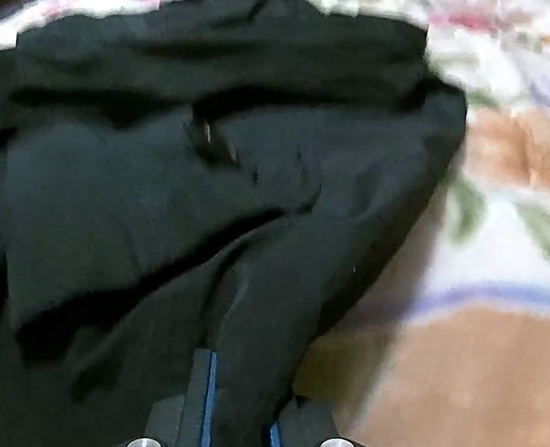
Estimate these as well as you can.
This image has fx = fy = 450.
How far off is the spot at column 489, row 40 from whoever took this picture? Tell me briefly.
Around 55.5 cm.
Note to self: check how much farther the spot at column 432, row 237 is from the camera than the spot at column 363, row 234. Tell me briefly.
6.7 cm farther.
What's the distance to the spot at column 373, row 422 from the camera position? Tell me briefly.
Maybe 15.4 cm.
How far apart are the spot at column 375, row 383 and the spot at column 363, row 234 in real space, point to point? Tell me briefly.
They're about 5.7 cm apart.
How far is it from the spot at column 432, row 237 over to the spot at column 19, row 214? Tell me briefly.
I'd say 19.0 cm.
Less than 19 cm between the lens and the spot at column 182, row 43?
no
